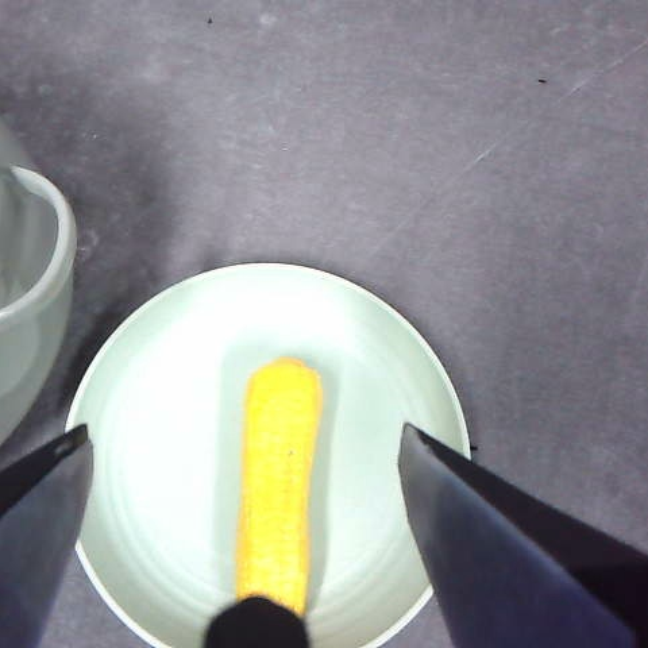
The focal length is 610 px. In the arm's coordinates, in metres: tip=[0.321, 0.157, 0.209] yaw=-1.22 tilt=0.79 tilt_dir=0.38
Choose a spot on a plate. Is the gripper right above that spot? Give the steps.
Plate: at (157, 434)
Going straight down, the gripper lands at: (253, 519)
Offset right in the image ~ -0.052 m
Offset up in the image ~ 0.047 m
Image right, in the arm's axes = (cos(yaw), sin(yaw)) = (cos(-1.22), sin(-1.22)) = (0.344, -0.939)
Image up, in the arm's axes = (-sin(yaw), cos(yaw)) = (0.939, 0.344)
Move = offset right * image right + offset up * image up = -0.052 * (0.344, -0.939) + 0.047 * (0.939, 0.344) = (0.026, 0.065) m
New position = tip + move = (0.321, 0.157) + (0.026, 0.065) = (0.347, 0.222) m
Length of the move = sqrt(0.026**2 + 0.065**2) = 0.070 m
Lined up (within 0.02 m)? 0.070 >= 0.02, so no
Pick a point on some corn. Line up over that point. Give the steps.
Corn: at (277, 473)
Going straight down, the gripper lands at: (253, 519)
Offset right in the image ~ 0.012 m
Offset up in the image ~ 0.020 m
Image right, in the arm's axes = (cos(yaw), sin(yaw)) = (cos(-1.22), sin(-1.22)) = (0.344, -0.939)
Image up, in the arm's axes = (-sin(yaw), cos(yaw)) = (0.939, 0.344)
Move = offset right * image right + offset up * image up = 0.012 * (0.344, -0.939) + 0.020 * (0.939, 0.344) = (0.023, -0.004) m
New position = tip + move = (0.321, 0.157) + (0.023, -0.004) = (0.344, 0.153) m
Length of the move = sqrt(0.023**2 + (-0.004)**2) = 0.023 m
Lined up before moving (within 0.02 m)? 0.023 >= 0.02, so no
